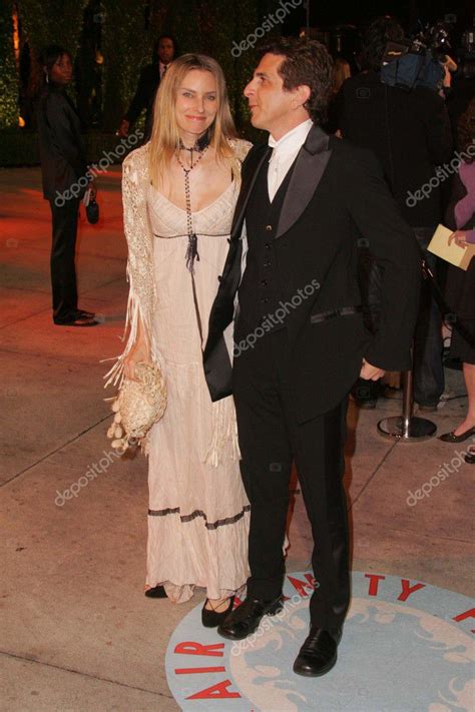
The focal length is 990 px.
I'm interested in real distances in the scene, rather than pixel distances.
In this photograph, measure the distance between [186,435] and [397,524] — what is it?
4.41 ft

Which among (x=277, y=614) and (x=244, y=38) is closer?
(x=277, y=614)

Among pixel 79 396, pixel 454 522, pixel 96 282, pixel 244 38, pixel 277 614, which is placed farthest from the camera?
pixel 244 38

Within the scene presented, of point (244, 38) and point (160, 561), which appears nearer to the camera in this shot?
point (160, 561)

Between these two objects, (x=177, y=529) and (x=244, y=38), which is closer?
(x=177, y=529)

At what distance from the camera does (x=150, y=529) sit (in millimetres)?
3797

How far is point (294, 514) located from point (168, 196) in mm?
1780

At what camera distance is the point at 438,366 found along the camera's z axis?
5957 millimetres

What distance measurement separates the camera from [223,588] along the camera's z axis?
12.2 feet

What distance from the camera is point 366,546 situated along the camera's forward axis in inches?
170

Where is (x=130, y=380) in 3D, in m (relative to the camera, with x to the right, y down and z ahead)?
(-0.39, 0.09, 3.60)

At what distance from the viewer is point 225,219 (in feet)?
11.5

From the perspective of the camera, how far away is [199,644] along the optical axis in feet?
11.7

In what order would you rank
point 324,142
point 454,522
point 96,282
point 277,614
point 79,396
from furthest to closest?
point 96,282 → point 79,396 → point 454,522 → point 277,614 → point 324,142

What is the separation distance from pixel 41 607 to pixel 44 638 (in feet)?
0.73

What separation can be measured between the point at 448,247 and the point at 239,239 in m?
2.14

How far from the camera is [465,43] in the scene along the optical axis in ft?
23.0

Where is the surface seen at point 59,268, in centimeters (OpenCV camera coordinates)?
(-137, -67, 761)

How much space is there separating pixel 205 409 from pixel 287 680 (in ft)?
3.24

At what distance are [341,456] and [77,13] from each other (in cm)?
1871

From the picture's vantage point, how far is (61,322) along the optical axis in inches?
301

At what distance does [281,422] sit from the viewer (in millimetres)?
3357

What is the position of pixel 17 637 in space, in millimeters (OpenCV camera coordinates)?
(-800, 1024, 3602)
